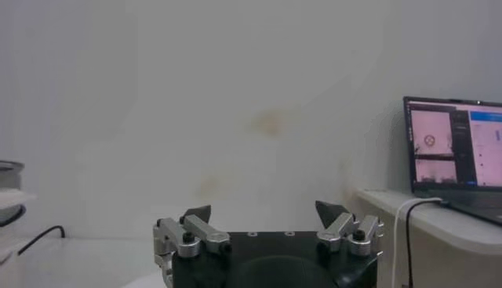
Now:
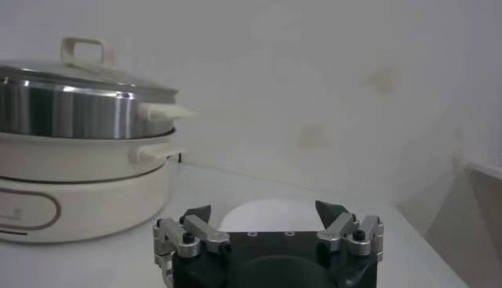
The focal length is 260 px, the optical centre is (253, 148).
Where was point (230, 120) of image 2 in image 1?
[121, 181]
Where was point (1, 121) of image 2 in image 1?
out of view
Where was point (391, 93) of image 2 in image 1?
[278, 135]
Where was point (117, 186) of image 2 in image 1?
out of view
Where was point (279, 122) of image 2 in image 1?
[175, 176]
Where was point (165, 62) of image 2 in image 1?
[36, 123]
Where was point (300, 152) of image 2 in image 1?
[201, 204]
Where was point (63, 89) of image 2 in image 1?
out of view
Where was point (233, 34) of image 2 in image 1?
[113, 89]
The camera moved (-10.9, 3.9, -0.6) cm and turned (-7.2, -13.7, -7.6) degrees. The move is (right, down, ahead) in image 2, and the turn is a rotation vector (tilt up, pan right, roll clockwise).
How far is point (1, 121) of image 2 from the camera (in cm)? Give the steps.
Match in image 1: out of view, so can't triangulate
Depth: about 28.4 cm
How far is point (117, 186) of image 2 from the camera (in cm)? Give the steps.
Match in image 1: out of view, so can't triangulate
Depth: about 35.5 cm
